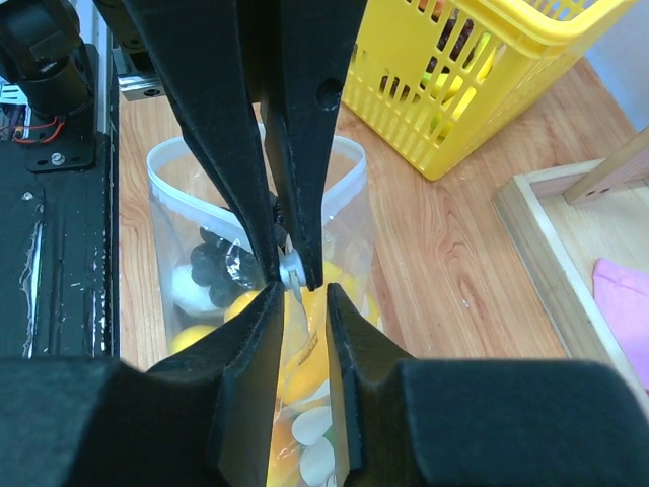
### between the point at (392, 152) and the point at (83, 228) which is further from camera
point at (392, 152)

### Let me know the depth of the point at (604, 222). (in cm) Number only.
48.2

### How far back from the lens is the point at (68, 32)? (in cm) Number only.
38.6

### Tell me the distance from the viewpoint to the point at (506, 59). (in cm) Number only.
29.7

